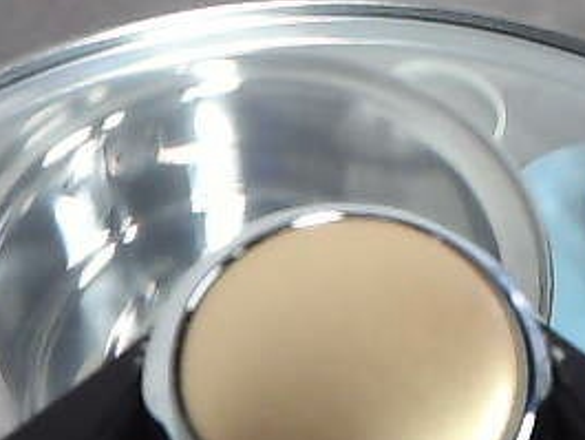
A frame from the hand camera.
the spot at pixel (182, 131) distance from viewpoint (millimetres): 185
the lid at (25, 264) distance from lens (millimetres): 178
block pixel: Not in the image
